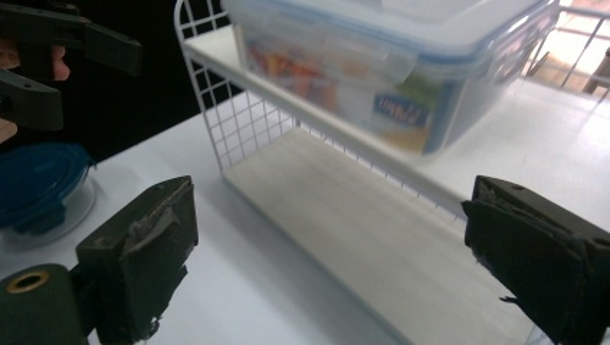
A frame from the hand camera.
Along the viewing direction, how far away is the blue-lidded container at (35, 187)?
about 0.37 m
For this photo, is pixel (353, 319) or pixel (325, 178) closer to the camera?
pixel (353, 319)
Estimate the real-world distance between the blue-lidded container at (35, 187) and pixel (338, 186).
about 0.37 m
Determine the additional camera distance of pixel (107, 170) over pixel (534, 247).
about 0.42 m
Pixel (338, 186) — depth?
about 0.42 m
